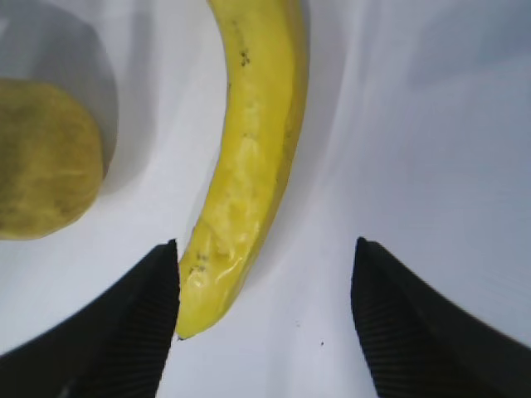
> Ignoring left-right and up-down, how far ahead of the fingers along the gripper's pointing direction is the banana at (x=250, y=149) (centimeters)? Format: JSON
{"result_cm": 6.2}
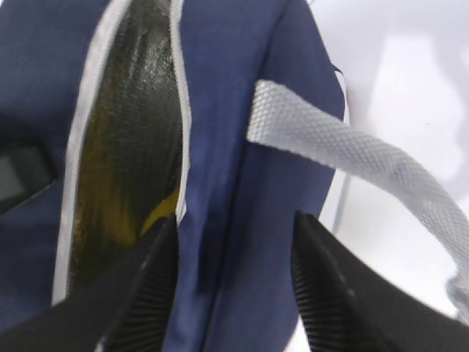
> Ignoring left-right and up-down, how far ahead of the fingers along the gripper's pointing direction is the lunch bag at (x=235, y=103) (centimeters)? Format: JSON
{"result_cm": 0.8}
